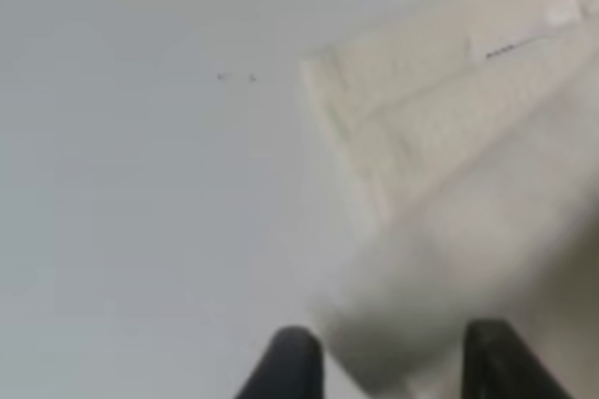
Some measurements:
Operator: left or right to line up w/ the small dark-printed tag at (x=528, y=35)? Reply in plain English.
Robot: In the photo, the small dark-printed tag at (x=528, y=35) is found to the right of the gripper.
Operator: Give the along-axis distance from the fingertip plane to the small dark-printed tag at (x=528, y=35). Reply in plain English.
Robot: Measured along the approach axis, the fingertips are short of the small dark-printed tag at (x=528, y=35) by 11.1 cm.
